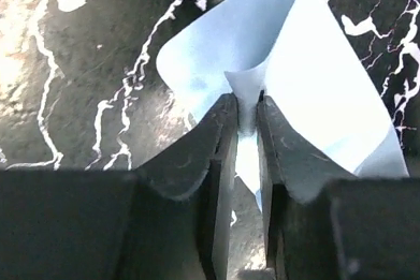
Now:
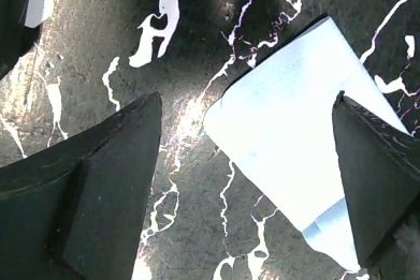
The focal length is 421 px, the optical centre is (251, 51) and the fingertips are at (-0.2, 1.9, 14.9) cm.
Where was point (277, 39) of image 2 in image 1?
out of view
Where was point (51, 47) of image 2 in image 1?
out of view
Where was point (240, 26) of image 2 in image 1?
out of view
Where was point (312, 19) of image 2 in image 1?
out of view
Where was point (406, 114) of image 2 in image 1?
[378, 58]
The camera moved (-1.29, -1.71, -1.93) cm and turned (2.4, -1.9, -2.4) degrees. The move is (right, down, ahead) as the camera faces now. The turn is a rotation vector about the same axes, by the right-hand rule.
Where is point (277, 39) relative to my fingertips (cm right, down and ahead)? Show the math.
In image 1: out of view, so can't triangulate
Estimated depth ~ 17.7 cm
Right of the camera = (x - centre x) * depth / focal length = (277 - 251) * 17.7 / 421 = 1.1 cm
Down from the camera = (y - centre y) * depth / focal length = (39 - 51) * 17.7 / 421 = -0.5 cm
From the fingertips = (right, down, depth) - fingertips = (1.1, -0.5, 17.7) - (-0.2, 1.9, 14.9) = (1.3, -2.4, 2.8) cm
Between the fingers? no
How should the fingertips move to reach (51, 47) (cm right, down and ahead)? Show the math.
In image 1: out of view, so can't triangulate
Estimated depth ~ 16.1 cm
Right of the camera ~ -7.8 cm
Down from the camera ~ -0.1 cm
From the fingertips = (right, down, depth) - fingertips = (-7.8, -0.1, 16.1) - (-0.2, 1.9, 14.9) = (-7.6, -2.0, 1.2) cm
Between the fingers? no
